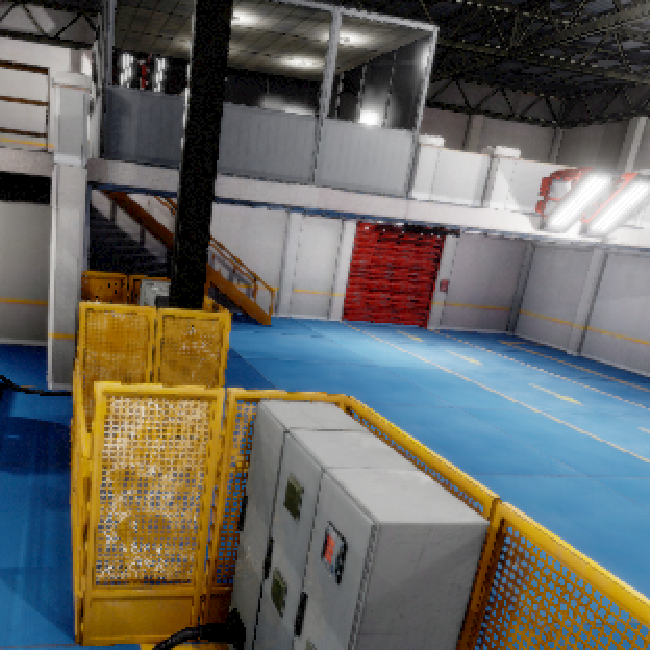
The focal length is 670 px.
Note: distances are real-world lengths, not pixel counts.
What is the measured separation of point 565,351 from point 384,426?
23.7 metres

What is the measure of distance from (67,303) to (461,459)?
751 cm

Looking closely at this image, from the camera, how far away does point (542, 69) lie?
25.5 metres

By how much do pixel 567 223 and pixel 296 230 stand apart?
1211 cm

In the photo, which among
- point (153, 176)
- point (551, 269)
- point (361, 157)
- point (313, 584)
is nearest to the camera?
point (313, 584)

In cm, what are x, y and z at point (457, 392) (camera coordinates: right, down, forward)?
(312, 177, 1704)

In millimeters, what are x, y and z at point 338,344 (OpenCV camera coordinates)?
(310, 744, 21672)

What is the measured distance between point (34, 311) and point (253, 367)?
5453mm

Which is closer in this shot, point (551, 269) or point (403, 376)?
point (403, 376)

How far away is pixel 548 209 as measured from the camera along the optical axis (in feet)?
51.3

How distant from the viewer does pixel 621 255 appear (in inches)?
998

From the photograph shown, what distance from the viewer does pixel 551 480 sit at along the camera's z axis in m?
11.3

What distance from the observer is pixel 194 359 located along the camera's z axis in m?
9.59

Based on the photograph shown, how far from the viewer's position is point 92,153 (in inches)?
583

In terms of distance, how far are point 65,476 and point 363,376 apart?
10202 mm

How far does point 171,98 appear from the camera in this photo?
1236 centimetres

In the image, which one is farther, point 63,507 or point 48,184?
point 48,184

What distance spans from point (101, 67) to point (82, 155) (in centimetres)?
252

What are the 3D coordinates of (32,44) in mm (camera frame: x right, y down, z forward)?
(-9408, -8776, 21699)

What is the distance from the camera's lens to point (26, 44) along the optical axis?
21634 mm

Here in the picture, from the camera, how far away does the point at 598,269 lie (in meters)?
26.1

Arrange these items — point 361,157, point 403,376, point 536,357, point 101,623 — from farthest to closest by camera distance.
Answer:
point 536,357 > point 403,376 > point 361,157 > point 101,623

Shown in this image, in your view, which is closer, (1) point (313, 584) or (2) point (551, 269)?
(1) point (313, 584)
